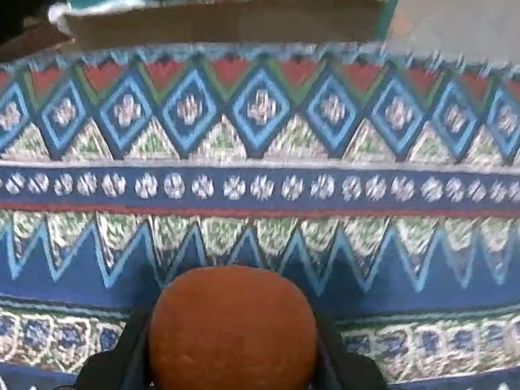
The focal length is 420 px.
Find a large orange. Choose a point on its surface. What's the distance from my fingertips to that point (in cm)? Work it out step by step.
Where the fingertips would meet: pixel (233, 331), depth ≈ 12.9 cm
Large orange: pixel (234, 344), depth ≈ 9.0 cm
Forward = object depth − fingertip depth = 9.0 − 12.9 = -3.9 cm
Right of the fingertips ≈ 0.0 cm
Down from the fingertips ≈ -0.8 cm
Distance = √(forward² + right² + down²) = √((-3.9)² + 0.0² + (-0.8)²) = 4.0 cm
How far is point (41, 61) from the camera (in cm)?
22.0
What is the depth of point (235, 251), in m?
0.187
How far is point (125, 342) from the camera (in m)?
0.099
